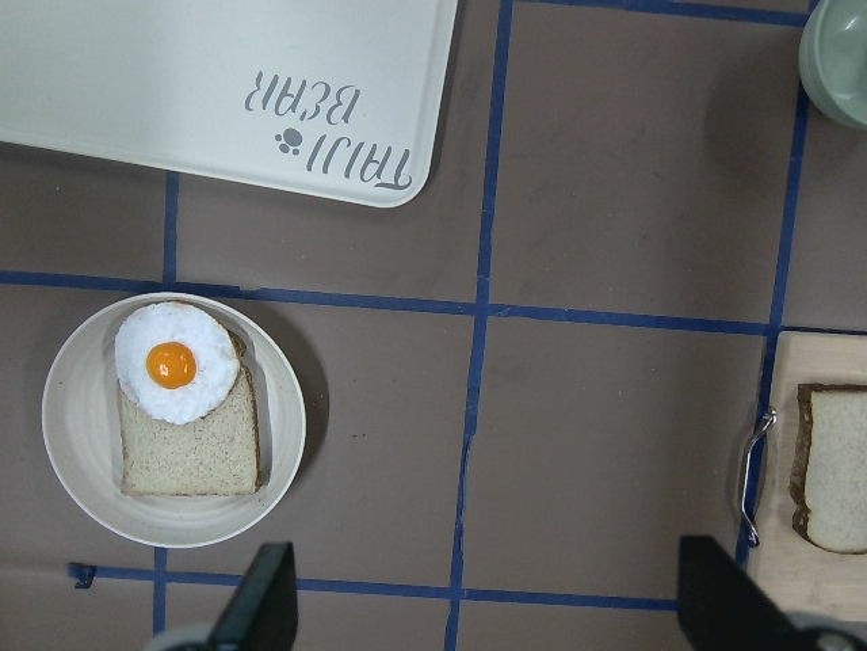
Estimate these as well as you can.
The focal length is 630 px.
The axial distance from the jaws to the plate @ <79, 399> is 33.0 cm.
Along the tool axis, the fried egg sits beyond the tool tip by 31.0 cm.
Pointing the fingers straight at the fried egg calls for a shift of 20.7 cm left and 0.5 cm up.
In the left-right direction, the plate @ <79, 399> is displaced from the claw by 29.3 cm left.
